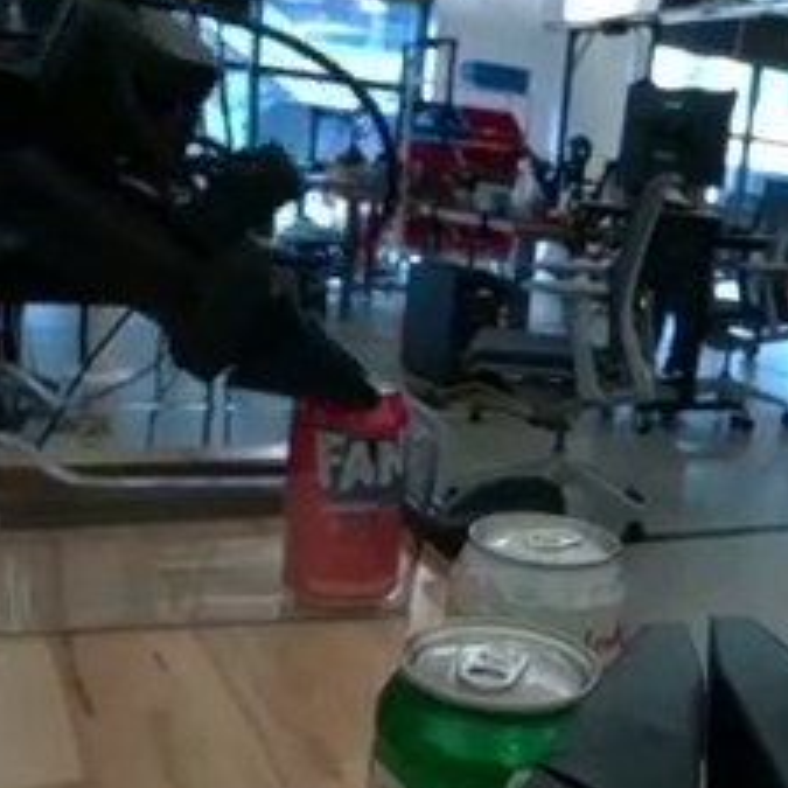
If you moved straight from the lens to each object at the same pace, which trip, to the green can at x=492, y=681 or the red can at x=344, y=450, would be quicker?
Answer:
the green can
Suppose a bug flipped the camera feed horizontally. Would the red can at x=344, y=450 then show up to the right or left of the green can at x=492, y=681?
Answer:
right
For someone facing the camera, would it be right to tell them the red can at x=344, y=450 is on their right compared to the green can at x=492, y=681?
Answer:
yes
